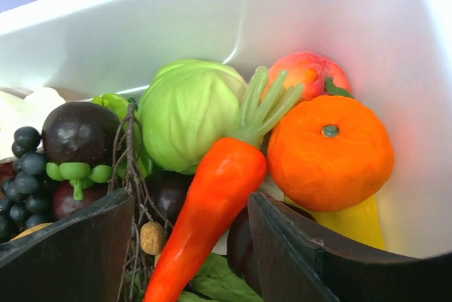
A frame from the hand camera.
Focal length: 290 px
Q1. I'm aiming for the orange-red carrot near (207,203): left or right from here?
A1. Right.

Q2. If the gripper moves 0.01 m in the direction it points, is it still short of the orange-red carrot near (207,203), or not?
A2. Yes.

